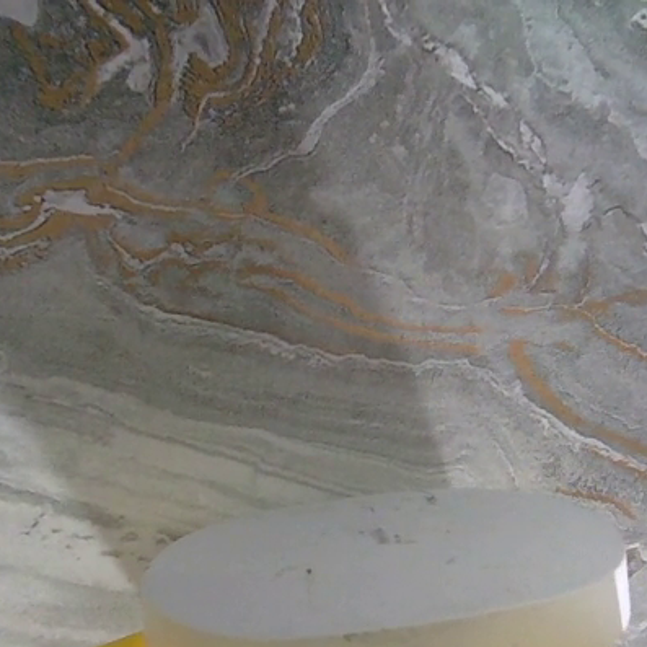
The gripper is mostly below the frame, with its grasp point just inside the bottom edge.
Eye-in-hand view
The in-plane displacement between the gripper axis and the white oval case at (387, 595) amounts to 5 mm to the right and 25 mm up.
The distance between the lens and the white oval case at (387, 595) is 65 mm.
